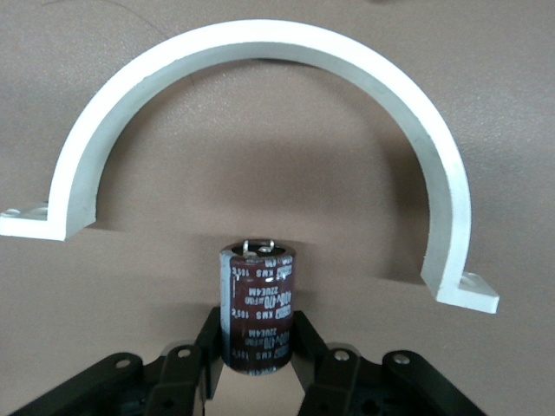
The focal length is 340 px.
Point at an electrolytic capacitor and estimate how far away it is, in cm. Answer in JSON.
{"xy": [257, 307], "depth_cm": 12.2}
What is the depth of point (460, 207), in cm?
12.6
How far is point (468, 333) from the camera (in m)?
0.168
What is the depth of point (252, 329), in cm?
12.3
